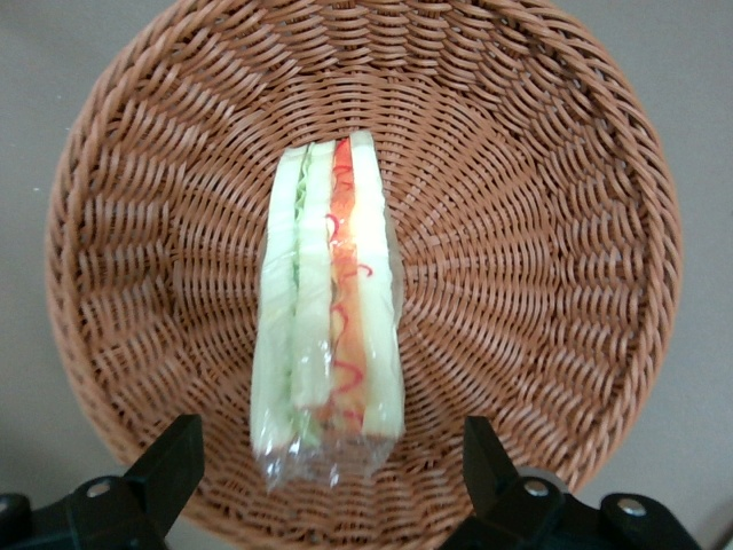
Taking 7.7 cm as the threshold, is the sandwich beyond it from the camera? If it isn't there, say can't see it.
yes
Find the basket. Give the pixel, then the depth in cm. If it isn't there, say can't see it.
[550, 228], 25 cm
